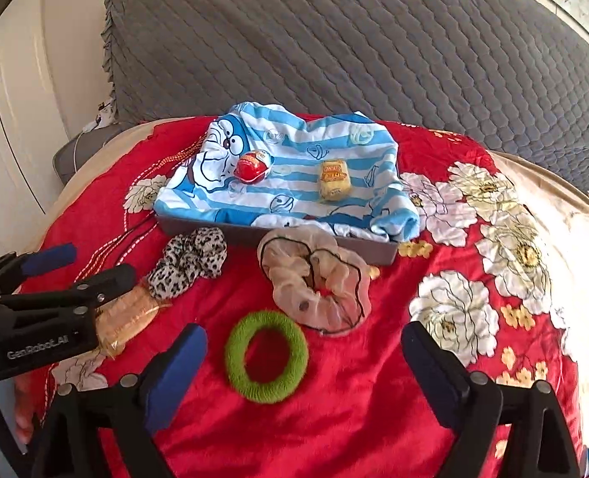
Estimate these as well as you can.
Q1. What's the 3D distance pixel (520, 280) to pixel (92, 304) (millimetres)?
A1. 396 millimetres.

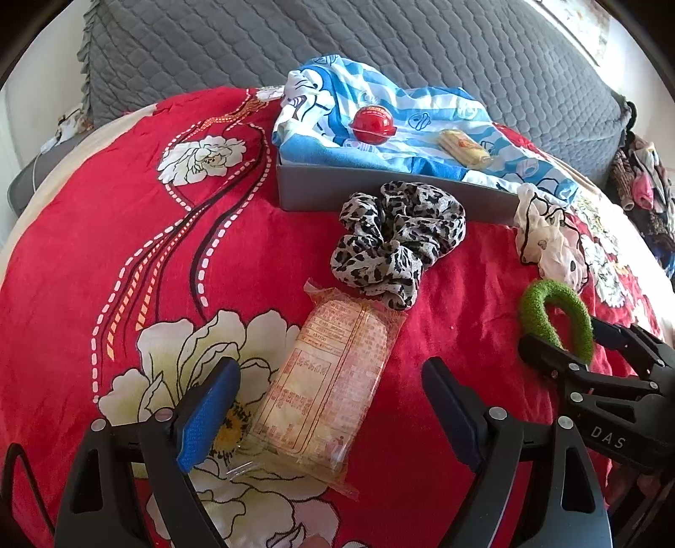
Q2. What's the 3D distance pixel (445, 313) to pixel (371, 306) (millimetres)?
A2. 55 millimetres.

